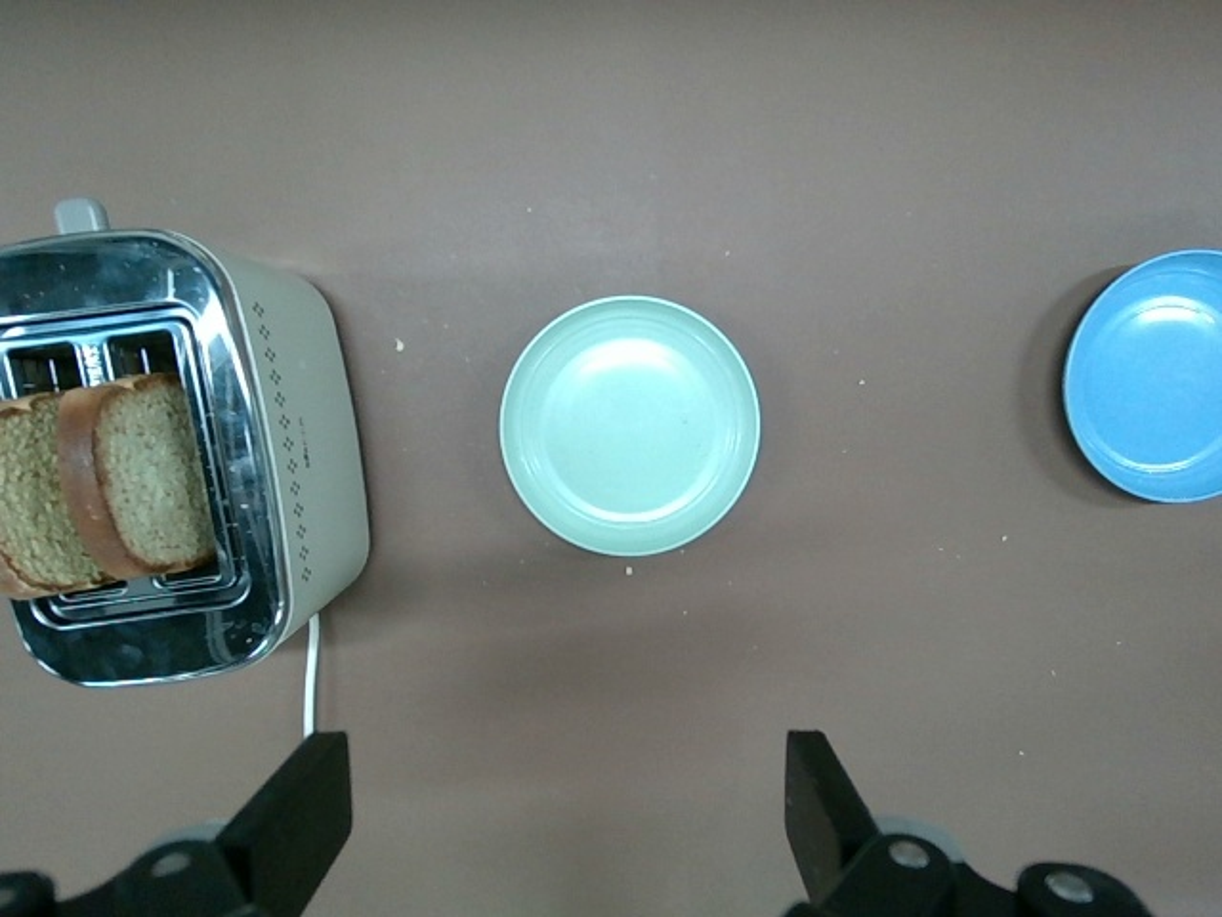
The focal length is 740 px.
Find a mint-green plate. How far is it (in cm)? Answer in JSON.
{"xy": [631, 409], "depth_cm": 58.1}
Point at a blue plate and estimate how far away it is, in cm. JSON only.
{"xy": [1142, 367], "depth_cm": 59.0}
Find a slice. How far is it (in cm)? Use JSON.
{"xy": [128, 457], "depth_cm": 37.2}
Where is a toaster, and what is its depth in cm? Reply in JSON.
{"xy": [104, 304], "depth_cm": 38.8}
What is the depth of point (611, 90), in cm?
55.9
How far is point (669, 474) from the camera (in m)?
0.59
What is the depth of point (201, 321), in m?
0.39
